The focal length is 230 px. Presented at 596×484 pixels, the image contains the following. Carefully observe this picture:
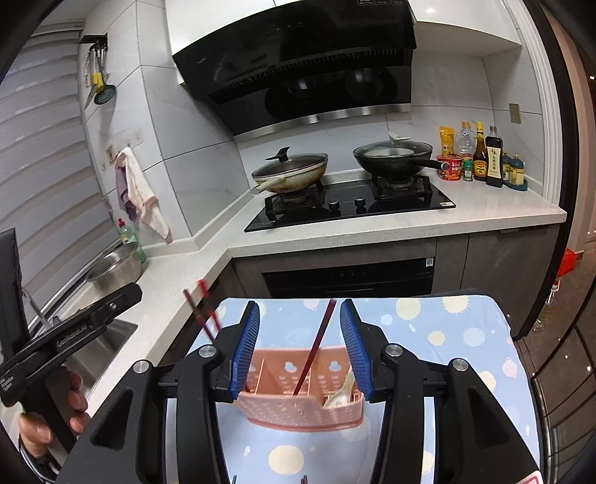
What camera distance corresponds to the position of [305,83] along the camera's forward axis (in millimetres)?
786

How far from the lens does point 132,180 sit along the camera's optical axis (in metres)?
0.645

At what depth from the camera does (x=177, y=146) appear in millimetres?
703

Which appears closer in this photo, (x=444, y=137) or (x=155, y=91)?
(x=155, y=91)

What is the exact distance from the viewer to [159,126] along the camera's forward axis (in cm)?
60.0

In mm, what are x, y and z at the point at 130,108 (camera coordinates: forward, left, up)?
(541, 605, 511)

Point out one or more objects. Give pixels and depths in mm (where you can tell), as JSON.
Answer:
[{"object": "holder", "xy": [302, 395]}, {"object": "pale spoon", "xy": [345, 391], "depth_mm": 265}]

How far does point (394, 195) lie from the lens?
30.76 inches

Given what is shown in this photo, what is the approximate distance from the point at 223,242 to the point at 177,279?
0.228 meters

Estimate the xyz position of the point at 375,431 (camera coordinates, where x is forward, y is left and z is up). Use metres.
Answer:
(0.242, -0.108, -0.259)

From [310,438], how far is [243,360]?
28.9 centimetres

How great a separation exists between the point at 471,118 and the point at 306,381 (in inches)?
52.39

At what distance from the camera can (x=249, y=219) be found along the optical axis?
3.137ft

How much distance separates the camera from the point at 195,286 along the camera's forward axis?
58.6 centimetres

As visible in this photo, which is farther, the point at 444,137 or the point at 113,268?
the point at 444,137

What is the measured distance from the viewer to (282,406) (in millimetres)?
216

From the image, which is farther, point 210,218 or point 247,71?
point 210,218

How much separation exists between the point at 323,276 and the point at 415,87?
998mm
